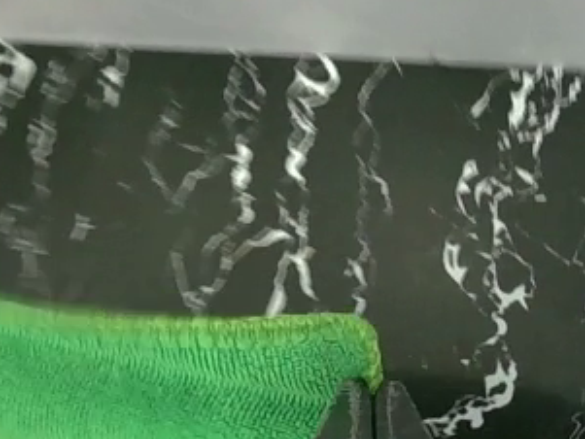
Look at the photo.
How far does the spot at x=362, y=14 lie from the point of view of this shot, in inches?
About 18.3 in
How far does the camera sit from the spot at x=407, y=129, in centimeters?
About 47.1 cm
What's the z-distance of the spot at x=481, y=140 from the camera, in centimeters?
About 45.9 cm
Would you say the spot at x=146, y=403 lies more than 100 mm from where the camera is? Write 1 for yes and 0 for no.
1
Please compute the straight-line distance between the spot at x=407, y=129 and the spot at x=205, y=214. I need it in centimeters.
About 13.3 cm
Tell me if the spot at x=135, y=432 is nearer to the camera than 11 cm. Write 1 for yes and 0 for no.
0
